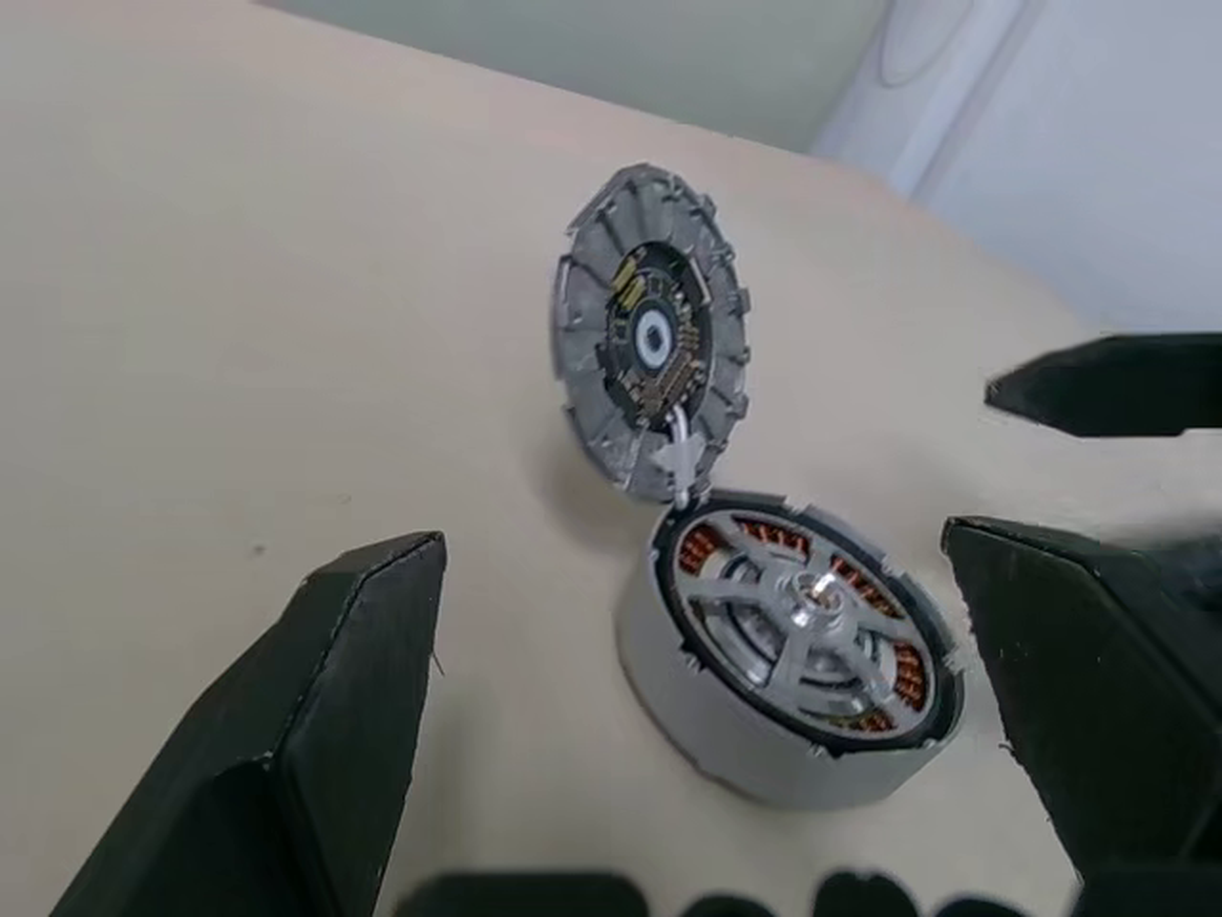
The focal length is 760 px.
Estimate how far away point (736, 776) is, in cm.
17.3
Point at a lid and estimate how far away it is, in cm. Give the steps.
Position in the image: (652, 354)
Opposite edges: (647, 498), (653, 166)
Size in pixels = √((653 - 647)² + (498 - 166)²) = 332 px
True size ≈ 8.8 cm
Depth = focal length × true size / size in pixels = 760 × 8.8 / 332 = 20.1 cm
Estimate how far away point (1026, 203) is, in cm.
93.9
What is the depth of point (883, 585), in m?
0.212
